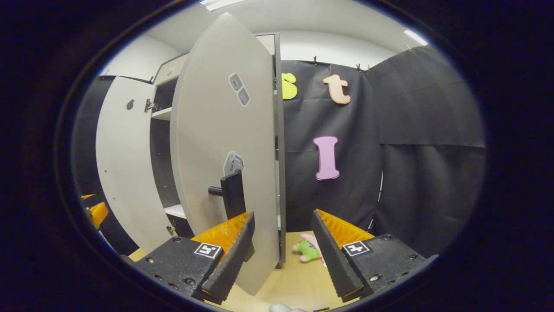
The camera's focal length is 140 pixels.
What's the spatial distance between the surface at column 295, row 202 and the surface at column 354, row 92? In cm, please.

about 102.8 cm

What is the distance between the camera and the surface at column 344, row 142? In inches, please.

about 33.9 in

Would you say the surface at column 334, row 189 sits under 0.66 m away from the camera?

no

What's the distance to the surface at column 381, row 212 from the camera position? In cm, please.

about 80.7 cm

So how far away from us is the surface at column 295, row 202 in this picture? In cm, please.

about 93.6 cm

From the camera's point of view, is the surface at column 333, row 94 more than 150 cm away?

no

